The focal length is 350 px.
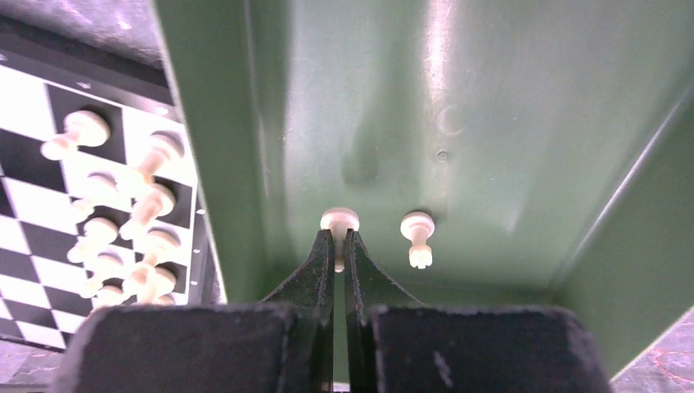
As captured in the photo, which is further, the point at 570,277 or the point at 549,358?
the point at 570,277

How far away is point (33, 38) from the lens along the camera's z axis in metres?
0.14

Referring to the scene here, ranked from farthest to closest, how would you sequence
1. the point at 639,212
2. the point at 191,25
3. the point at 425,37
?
the point at 639,212 > the point at 425,37 > the point at 191,25

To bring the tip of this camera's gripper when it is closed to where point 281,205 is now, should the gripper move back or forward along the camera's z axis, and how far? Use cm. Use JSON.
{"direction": "forward", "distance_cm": 4.2}

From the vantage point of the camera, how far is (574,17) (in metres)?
0.13

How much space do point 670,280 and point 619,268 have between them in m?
0.03

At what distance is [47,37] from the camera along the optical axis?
142 mm

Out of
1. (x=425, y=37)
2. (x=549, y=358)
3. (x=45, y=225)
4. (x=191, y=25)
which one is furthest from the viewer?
(x=45, y=225)

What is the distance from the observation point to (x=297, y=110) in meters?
0.16

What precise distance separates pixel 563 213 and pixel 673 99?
6.5 centimetres

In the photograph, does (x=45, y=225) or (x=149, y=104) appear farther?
(x=45, y=225)

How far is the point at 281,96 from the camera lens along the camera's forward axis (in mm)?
153

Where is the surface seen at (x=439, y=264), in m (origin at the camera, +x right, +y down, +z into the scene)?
(0.056, 0.040, 0.210)

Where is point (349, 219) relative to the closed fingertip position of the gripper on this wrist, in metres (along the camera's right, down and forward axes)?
(0.004, -0.008, 0.008)

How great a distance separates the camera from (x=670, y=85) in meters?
0.14

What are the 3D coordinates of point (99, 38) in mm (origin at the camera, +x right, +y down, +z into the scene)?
(-103, -66, 145)

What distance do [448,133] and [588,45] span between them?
59 mm

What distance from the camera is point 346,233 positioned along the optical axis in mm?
138

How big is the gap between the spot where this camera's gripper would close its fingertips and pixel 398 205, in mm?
49

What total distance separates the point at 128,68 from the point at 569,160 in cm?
19.6

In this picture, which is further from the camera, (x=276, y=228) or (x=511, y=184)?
(x=276, y=228)

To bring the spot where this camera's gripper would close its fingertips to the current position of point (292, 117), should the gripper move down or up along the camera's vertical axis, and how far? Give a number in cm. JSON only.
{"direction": "up", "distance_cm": 5.4}

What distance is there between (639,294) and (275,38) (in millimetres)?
189

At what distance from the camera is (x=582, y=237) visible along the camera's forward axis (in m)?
0.19

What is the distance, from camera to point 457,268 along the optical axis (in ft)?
0.69

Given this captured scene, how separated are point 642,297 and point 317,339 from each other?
6.77 inches

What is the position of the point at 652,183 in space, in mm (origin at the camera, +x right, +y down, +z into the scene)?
(134, -6, 152)
